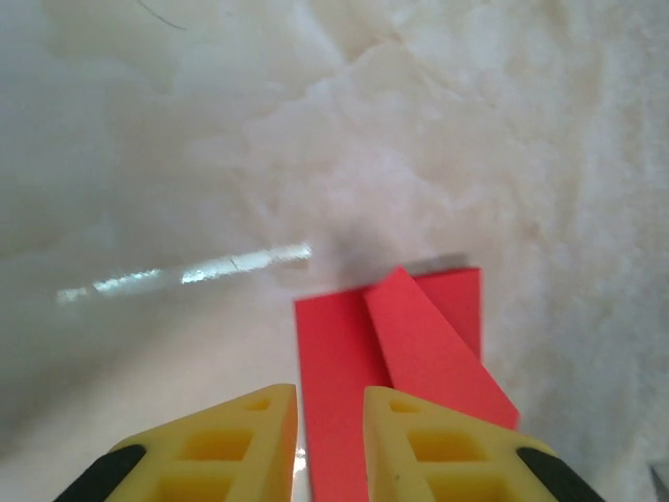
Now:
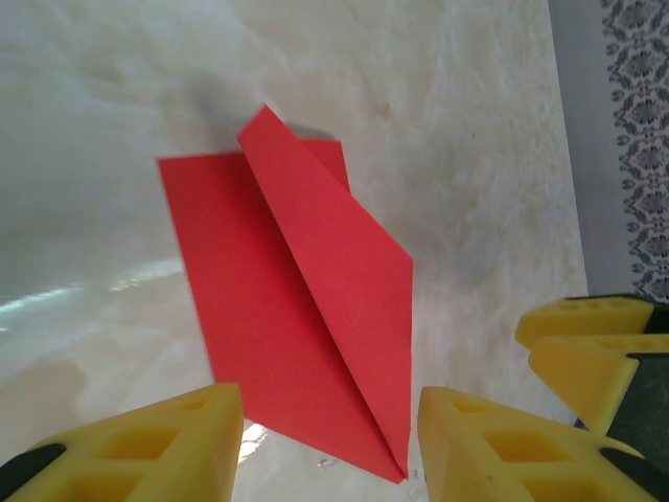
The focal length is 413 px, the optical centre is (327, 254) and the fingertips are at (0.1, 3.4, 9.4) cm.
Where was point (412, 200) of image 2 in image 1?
[551, 324]
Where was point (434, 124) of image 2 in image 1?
[579, 234]
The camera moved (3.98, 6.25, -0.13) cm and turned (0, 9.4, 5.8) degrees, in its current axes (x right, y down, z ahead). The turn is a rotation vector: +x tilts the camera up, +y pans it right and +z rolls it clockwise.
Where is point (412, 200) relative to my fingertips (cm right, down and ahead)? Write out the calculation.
Match in image 1: (551, 324)
Lens distortion: small
Corrected for the turn = (551, 324) rotated by (0, -9.4, -5.8) degrees = (475, 301)
Parallax in y = 301 - 200 = 101 px
Pixels from centre = 301 - 254 = 47 px
Depth = (focal length * move down - pixels from centre * move ahead) / parallax = (413 * 6.25 - 47 * (-0.13)) / 101 = (2581.25 - (-6.11)) / 101 = 2587.36 / 101 = 25.6 cm
Right of the camera = (x - centre x) * depth / focal length = (412 - 327) * 25.6 / 413 = 5.3 cm
Down from the camera = (y - centre y) * depth / focal length = (200 - 254) * 25.6 / 413 = -3.3 cm
From the fingertips = (right, down, depth) - fingertips = (5.3, -3.3, 25.6) - (0.1, 3.4, 9.4) = (5.2, -6.7, 16.2) cm
If I closed now, would that point be between the fingertips? no
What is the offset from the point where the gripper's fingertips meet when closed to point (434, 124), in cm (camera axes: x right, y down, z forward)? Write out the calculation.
Match in image 1: (579, 234)
Lens distortion: small
Corrected for the turn = (579, 234) rotated by (0, -9.4, -5.8) degrees = (491, 215)
Parallax in y = 215 - 124 = 91 px
Pixels from centre = 215 - 254 = -39 px
Depth = (focal length * move down - pixels from centre * move ahead) / parallax = (413 * 6.25 - (-39) * (-0.13)) / 91 = (2581.25 - 5.07) / 91 = 2576.18 / 91 = 28.3 cm
Right of the camera = (x - centre x) * depth / focal length = (434 - 327) * 28.3 / 413 = 7.3 cm
Down from the camera = (y - centre y) * depth / focal length = (124 - 254) * 28.3 / 413 = -8.9 cm
From the fingertips = (right, down, depth) - fingertips = (7.3, -8.9, 28.3) - (0.1, 3.4, 9.4) = (7.2, -12.3, 18.9) cm
If I closed now, would that point be between the fingertips? no
